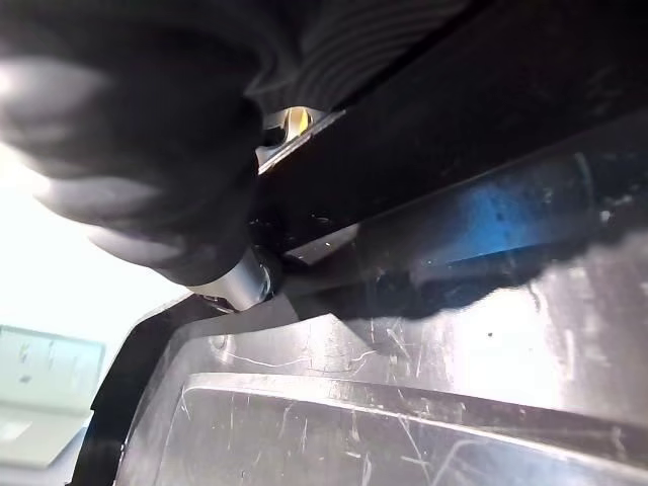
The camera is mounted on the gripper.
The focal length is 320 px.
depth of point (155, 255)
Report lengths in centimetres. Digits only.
7.4

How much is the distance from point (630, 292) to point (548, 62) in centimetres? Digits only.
5.3

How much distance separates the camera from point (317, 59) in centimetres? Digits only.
6.7

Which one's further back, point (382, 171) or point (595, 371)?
point (382, 171)

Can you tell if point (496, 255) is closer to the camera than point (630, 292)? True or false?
False.

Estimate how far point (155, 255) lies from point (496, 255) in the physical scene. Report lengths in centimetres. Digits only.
8.8

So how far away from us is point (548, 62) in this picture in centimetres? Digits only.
7.1

